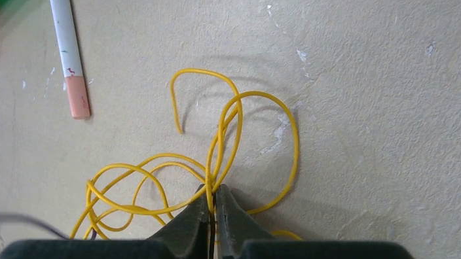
**If you want to line up with the white marker, is it a left or a right move? Reply in plain English.**
Horizontally, the white marker is offset from the gripper to the left.

**In gripper-forward terms, how far away is the white marker from the tips, in centimetres? Reply in plain English.**
The approach-axis offset between the TCP and the white marker is 11.5 cm.

